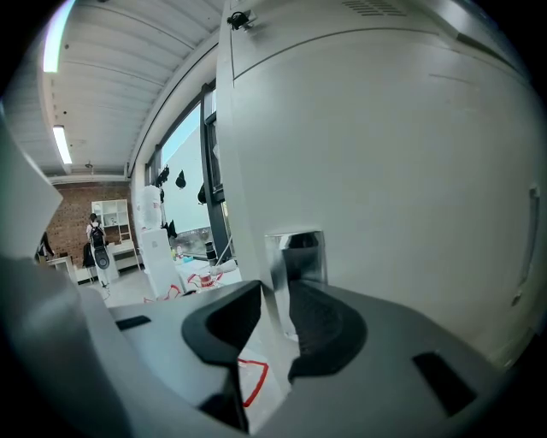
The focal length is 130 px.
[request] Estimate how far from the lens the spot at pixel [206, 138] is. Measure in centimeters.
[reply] 110.4 cm
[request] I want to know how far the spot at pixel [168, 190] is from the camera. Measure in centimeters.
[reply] 174.1 cm
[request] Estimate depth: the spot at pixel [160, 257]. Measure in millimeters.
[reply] 989 mm
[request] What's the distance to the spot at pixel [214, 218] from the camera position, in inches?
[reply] 44.7 in
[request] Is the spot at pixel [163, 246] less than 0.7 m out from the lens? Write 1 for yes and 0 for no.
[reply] 0
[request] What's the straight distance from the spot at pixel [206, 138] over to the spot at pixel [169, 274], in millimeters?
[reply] 1420 mm
